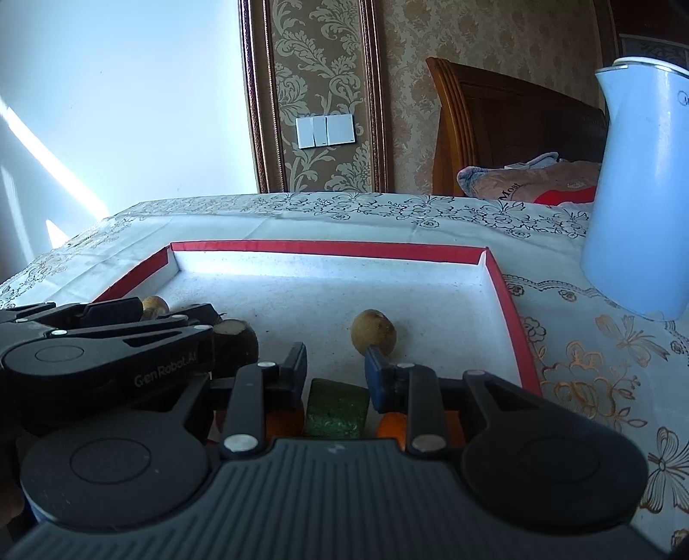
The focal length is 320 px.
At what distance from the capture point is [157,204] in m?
0.656

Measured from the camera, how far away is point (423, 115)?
1031 millimetres

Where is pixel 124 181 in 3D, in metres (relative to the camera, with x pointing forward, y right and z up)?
(0.759, -0.610, 0.266)

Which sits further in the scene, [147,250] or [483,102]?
[483,102]

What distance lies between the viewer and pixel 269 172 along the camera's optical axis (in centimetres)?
85.2

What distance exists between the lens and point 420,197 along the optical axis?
50.8 cm

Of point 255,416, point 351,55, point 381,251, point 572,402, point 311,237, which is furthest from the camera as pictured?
point 351,55

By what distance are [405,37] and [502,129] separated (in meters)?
0.519

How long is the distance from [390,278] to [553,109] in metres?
1.655

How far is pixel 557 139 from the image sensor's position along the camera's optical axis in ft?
4.067

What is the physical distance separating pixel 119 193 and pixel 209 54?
0.475 m

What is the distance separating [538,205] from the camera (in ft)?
1.476

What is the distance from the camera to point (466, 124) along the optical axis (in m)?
0.964

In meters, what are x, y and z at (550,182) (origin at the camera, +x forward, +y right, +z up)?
(0.907, 0.760, 0.315)

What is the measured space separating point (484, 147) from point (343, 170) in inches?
21.62

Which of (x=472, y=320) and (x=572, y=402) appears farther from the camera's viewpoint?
(x=472, y=320)

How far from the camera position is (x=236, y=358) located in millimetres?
158

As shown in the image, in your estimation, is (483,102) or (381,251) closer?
(381,251)

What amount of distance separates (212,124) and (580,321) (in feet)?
2.994

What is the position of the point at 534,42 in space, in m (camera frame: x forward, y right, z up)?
(1.093, 1.038, 1.193)

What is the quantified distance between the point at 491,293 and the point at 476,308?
1.7 cm

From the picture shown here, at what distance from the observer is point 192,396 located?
71mm

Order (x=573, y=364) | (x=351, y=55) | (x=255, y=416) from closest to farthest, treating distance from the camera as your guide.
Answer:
1. (x=255, y=416)
2. (x=573, y=364)
3. (x=351, y=55)
